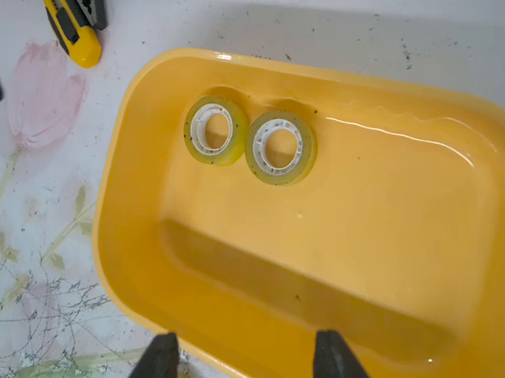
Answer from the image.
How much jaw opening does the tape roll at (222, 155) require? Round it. 5 cm
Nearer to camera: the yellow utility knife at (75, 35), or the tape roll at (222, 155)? the tape roll
